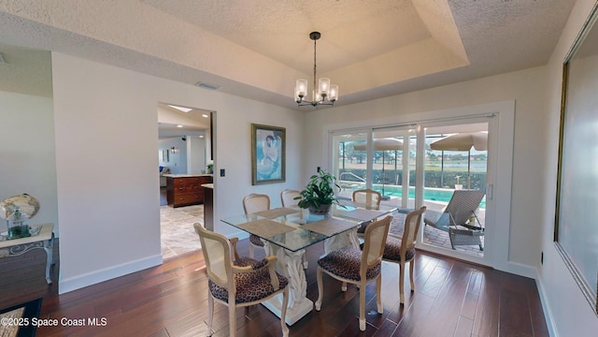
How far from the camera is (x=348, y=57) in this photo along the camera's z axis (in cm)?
316

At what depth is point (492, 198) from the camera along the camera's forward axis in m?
2.77

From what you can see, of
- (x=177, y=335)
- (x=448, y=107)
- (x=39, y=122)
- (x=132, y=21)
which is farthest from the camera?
(x=39, y=122)

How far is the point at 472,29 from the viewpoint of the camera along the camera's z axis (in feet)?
5.93

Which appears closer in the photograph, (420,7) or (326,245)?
(420,7)

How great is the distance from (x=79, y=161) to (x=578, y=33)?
419cm

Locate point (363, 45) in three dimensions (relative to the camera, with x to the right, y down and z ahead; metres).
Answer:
(0.81, -1.56, 2.83)

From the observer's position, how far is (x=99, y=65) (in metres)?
2.40

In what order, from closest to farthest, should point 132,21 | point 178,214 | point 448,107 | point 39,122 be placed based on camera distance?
1. point 132,21
2. point 448,107
3. point 39,122
4. point 178,214

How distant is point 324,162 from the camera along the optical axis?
4480mm

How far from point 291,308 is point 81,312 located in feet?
6.11

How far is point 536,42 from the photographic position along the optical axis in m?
1.97

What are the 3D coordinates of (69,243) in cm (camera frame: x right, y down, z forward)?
(-235, 77, 229)

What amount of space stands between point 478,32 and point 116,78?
11.8 ft

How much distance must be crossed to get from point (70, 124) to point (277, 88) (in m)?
2.42

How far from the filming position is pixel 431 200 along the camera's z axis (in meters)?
3.31

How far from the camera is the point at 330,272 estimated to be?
192 cm

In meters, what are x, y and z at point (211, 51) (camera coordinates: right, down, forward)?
(-1.03, -1.39, 2.64)

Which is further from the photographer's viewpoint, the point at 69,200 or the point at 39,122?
the point at 39,122

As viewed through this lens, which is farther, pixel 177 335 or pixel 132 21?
pixel 132 21

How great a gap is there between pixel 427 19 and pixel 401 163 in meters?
2.02

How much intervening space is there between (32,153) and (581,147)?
666 cm

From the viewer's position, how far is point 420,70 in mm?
2725
